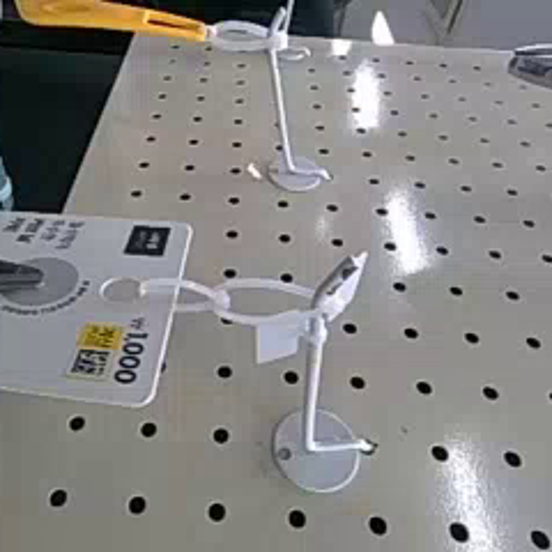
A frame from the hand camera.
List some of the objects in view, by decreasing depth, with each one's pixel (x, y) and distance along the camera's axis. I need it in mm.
1. white metal hook stand: [288, 171], 310 mm
2. white plastic ring tag: [228, 35], 248 mm
3. white metal hook stand: [318, 451], 188 mm
4. white plastic ring tag: [277, 336], 142 mm

